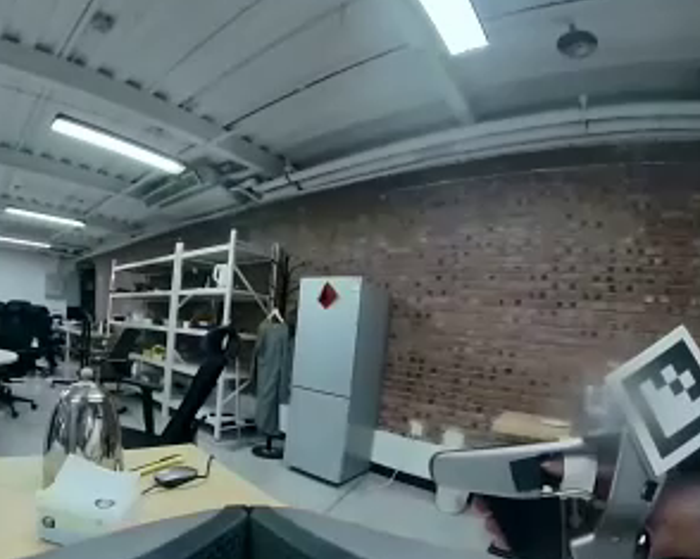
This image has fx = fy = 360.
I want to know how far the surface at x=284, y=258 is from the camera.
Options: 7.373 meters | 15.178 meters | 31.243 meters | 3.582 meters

3.582 meters

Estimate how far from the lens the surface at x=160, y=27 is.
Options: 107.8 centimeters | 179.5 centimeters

179.5 centimeters

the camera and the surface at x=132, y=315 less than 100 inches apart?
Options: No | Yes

No

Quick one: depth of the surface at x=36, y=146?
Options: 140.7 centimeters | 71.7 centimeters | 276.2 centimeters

276.2 centimeters

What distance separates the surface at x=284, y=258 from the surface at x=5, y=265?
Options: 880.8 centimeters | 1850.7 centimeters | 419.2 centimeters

419.2 centimeters

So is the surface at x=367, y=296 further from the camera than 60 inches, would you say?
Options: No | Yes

Yes

